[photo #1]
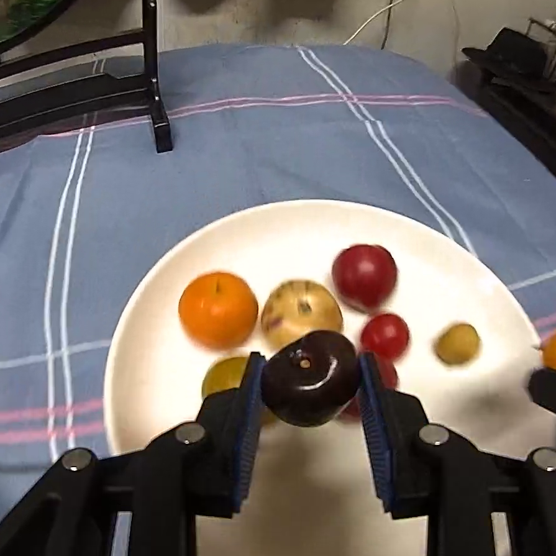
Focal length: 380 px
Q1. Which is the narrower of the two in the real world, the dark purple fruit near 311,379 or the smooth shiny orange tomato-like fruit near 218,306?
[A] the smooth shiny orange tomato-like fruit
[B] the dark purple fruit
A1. [B]

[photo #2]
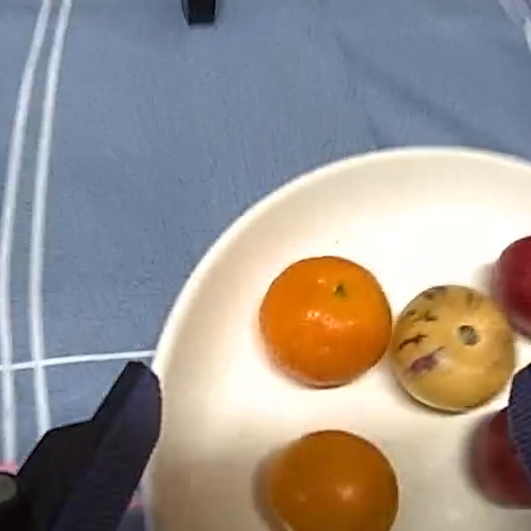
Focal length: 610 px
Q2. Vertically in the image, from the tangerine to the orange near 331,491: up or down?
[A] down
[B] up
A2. [A]

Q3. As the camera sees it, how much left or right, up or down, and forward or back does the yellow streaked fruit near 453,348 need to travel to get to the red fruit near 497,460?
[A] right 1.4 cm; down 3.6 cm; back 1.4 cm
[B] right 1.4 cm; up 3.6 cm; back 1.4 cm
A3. [A]

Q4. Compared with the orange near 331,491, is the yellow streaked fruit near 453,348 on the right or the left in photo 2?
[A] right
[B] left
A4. [A]

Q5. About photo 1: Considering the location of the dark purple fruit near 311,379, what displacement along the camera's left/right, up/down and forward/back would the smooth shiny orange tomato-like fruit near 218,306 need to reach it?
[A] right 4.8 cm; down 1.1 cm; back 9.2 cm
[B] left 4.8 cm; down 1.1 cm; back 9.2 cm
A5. [A]

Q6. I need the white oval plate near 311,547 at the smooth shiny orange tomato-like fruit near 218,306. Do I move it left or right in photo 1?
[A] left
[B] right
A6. [A]

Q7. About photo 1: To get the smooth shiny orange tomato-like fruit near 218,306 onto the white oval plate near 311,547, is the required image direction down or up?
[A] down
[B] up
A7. [A]

